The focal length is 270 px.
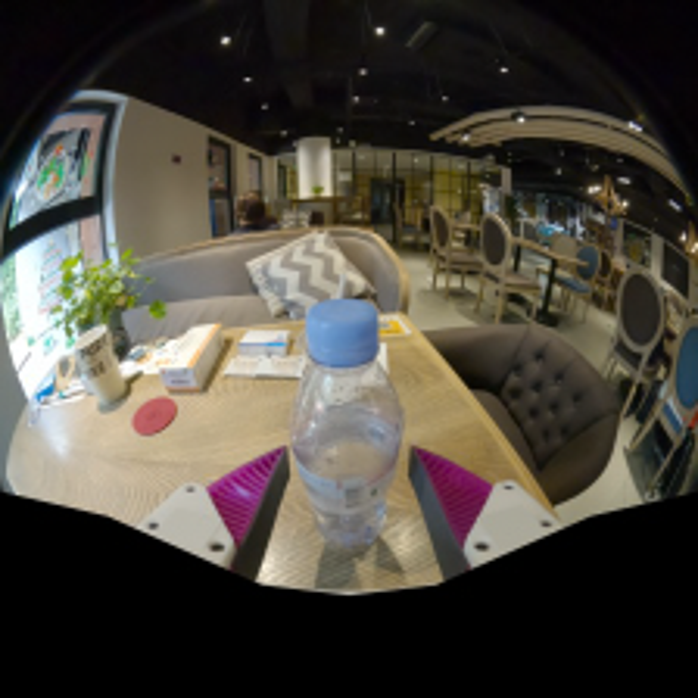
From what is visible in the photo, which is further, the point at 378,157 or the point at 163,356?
the point at 378,157

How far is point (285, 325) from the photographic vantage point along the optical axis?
611mm

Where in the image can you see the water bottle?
(344,437)

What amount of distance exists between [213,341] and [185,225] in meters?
2.720

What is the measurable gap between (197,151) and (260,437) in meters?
3.567

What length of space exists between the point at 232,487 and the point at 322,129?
18.942ft

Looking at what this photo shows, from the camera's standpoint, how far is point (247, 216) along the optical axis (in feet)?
4.855

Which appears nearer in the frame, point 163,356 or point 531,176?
point 163,356

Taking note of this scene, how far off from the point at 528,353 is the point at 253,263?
4.282ft

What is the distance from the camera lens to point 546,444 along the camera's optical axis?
52.8 centimetres

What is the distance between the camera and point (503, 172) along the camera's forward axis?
4609 millimetres

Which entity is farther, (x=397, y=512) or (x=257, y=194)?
(x=257, y=194)

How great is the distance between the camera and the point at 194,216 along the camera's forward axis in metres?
2.510

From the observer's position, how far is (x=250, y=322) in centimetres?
115.7

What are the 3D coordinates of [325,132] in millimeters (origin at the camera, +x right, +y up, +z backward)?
(-485, 4157, -4000)

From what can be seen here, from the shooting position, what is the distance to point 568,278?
232.4cm

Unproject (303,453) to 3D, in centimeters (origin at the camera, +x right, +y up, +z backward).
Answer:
(-2.3, -5.1, -12.3)

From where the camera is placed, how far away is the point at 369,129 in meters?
4.316
